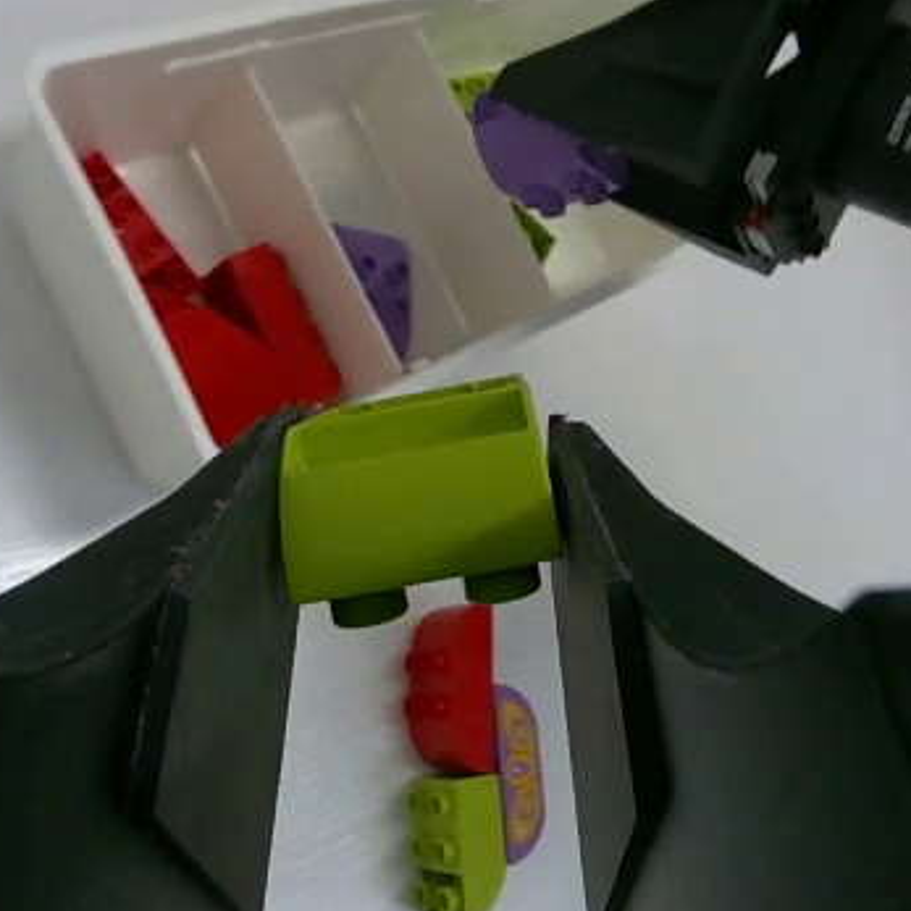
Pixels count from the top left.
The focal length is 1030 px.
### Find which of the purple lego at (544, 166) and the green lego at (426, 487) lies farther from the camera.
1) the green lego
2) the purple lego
2

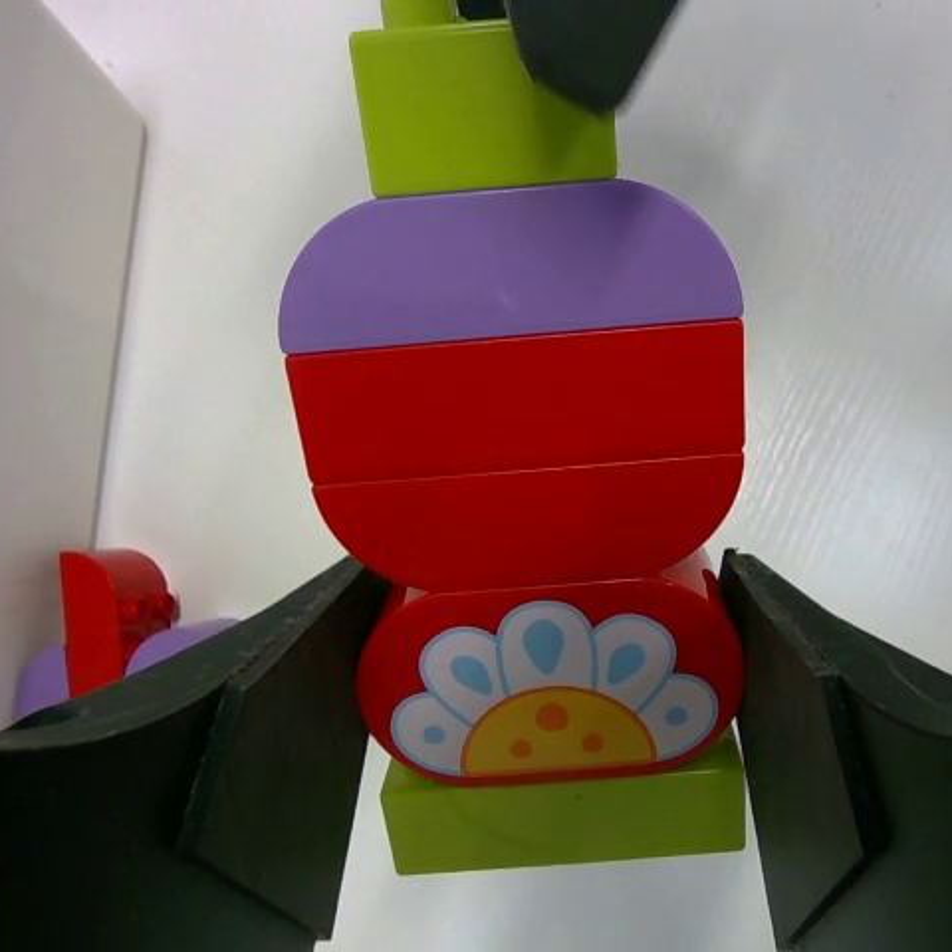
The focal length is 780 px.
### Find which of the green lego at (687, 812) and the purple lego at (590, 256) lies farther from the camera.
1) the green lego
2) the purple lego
1

